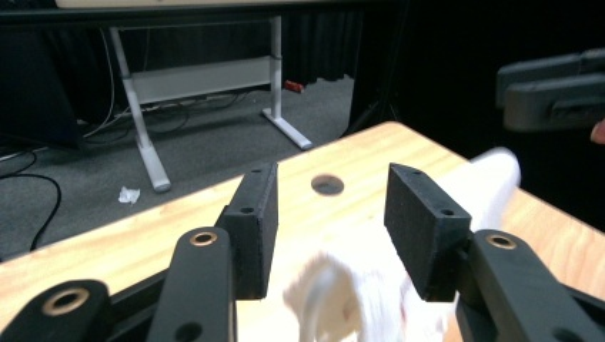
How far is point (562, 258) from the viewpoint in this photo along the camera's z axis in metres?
0.378

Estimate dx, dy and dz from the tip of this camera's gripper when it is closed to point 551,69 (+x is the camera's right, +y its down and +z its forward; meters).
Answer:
(0.135, -0.067, 0.066)

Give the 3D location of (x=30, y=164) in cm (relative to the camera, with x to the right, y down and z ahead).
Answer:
(-126.8, -3.2, 143.1)

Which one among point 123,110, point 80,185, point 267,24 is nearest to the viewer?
point 80,185

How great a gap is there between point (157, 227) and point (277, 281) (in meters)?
0.166

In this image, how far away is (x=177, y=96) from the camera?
5.002 ft

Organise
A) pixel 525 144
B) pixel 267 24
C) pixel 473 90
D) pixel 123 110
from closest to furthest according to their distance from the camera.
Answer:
pixel 525 144 → pixel 473 90 → pixel 123 110 → pixel 267 24

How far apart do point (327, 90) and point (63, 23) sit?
1.812 metres

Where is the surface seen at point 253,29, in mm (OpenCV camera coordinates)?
(-308, -886, 1921)

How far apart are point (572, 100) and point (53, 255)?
0.465 metres

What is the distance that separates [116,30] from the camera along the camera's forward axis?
48.10 inches

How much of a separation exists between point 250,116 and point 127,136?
2.261 ft

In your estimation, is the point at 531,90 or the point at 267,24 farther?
the point at 267,24

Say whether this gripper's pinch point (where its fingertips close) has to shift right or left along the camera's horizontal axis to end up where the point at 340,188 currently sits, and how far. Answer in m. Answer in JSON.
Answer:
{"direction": "right", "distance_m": 0.046}

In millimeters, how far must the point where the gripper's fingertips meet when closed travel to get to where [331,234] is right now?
283

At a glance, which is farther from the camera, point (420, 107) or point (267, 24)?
point (267, 24)

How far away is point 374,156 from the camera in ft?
1.747

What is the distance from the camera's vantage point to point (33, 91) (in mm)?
1192

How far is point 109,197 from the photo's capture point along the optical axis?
50.54 inches

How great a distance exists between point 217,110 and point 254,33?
536mm

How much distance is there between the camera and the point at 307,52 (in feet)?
7.397

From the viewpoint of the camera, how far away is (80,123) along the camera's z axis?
5.574ft

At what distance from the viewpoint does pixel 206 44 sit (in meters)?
1.818

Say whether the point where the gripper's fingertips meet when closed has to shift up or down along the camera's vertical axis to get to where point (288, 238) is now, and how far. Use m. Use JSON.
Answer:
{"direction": "down", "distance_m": 0.075}

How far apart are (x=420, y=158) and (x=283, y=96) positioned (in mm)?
1798

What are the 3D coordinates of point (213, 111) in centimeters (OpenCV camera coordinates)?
(-56.0, -37.3, 193.8)
